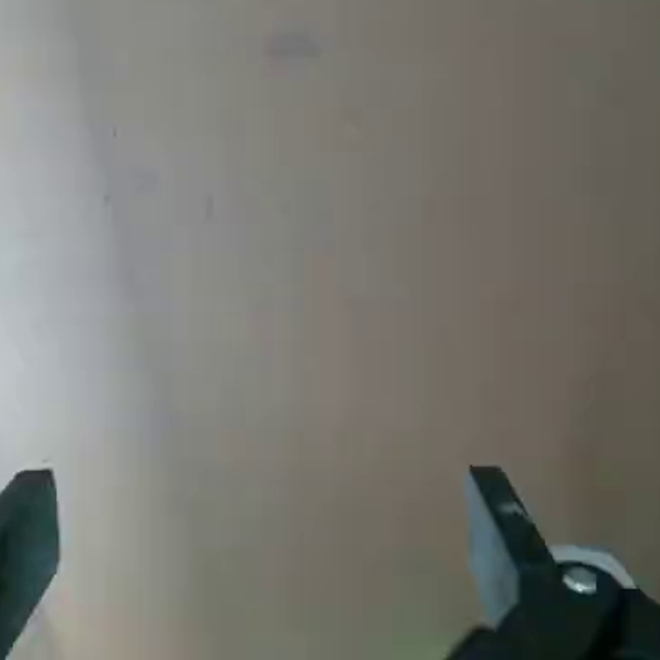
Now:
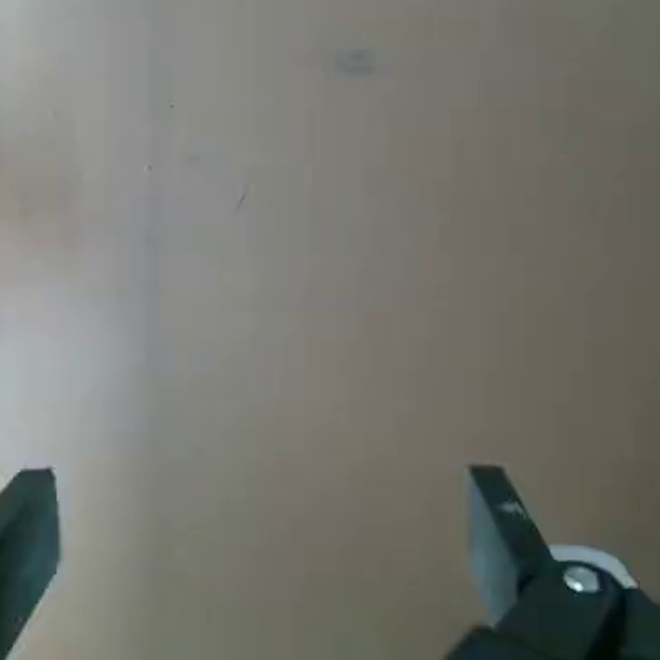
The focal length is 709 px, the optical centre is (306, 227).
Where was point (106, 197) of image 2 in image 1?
[68, 233]
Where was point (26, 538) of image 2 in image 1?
on the gripper
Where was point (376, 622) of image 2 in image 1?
[432, 576]
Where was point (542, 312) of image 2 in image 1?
[533, 249]
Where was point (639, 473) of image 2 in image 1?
[657, 381]
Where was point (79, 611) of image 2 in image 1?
[145, 631]
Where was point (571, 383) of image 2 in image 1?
[575, 311]
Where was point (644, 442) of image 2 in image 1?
[657, 351]
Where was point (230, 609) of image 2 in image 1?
[290, 596]
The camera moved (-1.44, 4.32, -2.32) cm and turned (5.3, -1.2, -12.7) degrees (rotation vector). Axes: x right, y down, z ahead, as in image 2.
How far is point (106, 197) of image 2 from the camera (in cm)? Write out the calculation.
In image 1: (68, 233)
Lens distortion: small
Without the rotation = (68, 233) rotated by (-5.3, 1.2, 12.7) degrees = (81, 247)
Disparity in y = 247 - 197 = 50 px
Pixels from centre = 247 - 227 = 20 px
Depth = (focal length × move down - pixels from centre × move ahead) / disparity = (709 × 4.32 - 20 × (-2.32)) / 50 = (3062.88 - (-46.4)) / 50 = 3109.28 / 50 = 62.2 cm
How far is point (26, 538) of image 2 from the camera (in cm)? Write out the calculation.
In image 1: it moves with the camera, so can't triangulate
Depth by eye ≈ 12.4 cm
